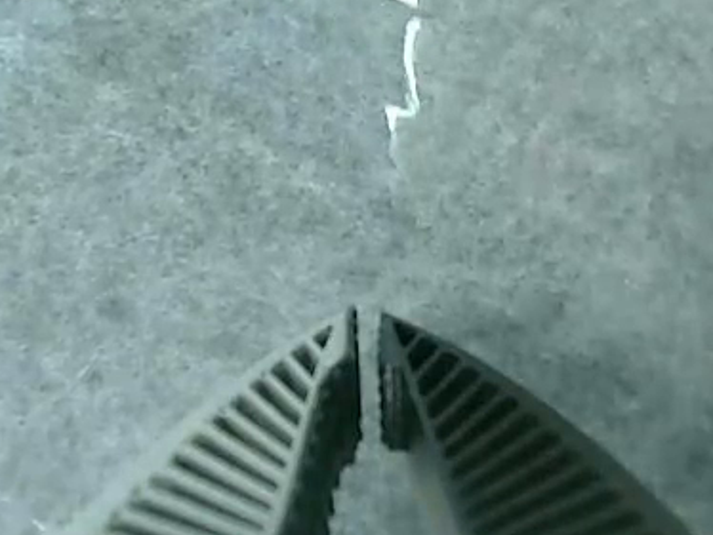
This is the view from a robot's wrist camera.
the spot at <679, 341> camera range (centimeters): 15.2
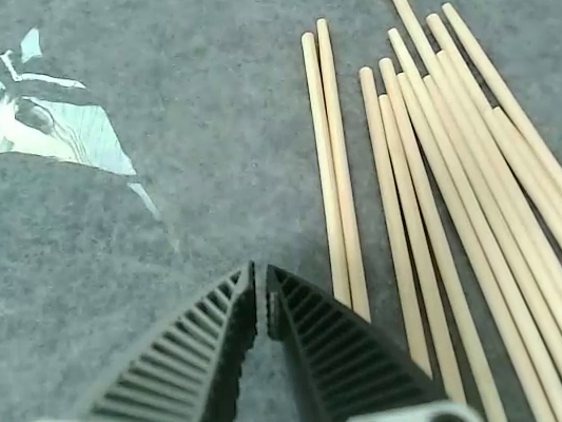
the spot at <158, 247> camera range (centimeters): 17.7
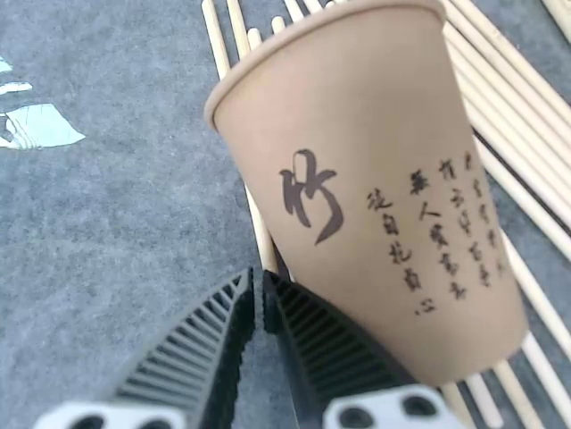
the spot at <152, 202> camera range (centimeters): 15.9
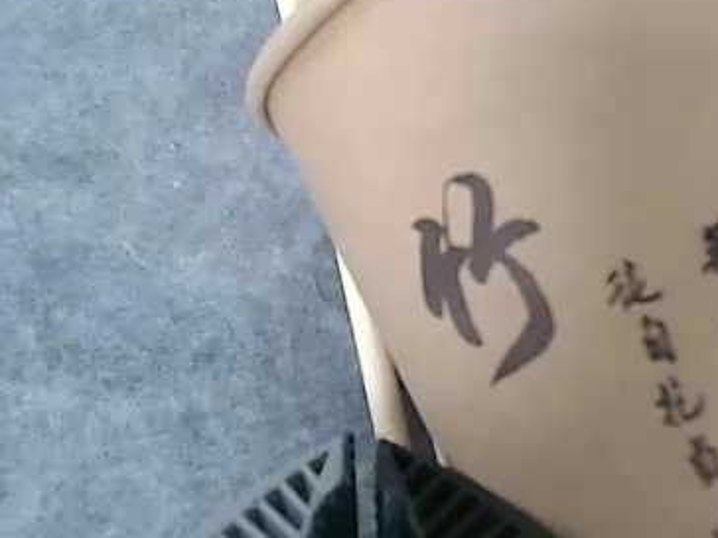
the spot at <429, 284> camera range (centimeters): 10.0
